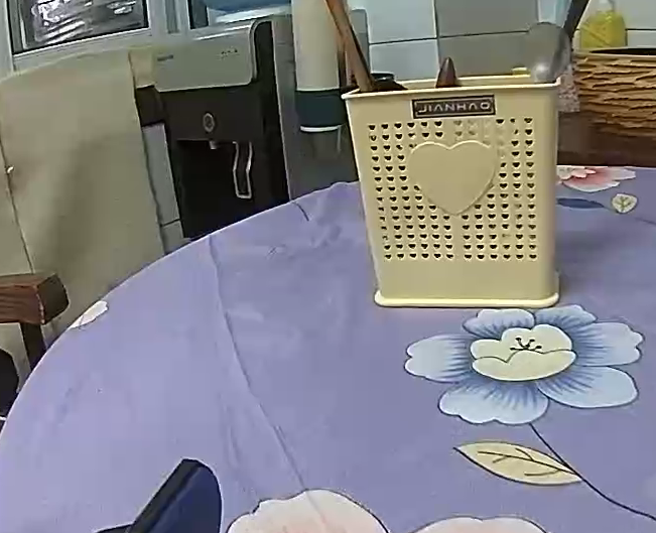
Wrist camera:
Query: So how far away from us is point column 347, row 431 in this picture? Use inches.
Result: About 12.4 inches
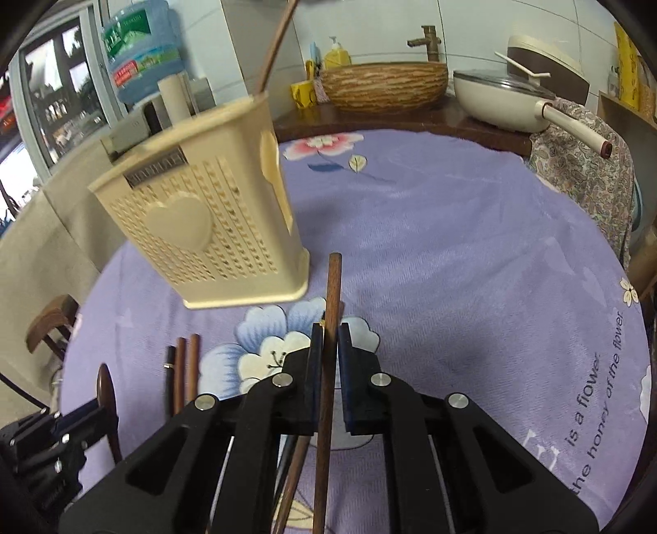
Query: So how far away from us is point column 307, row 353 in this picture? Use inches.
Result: About 3.8 inches
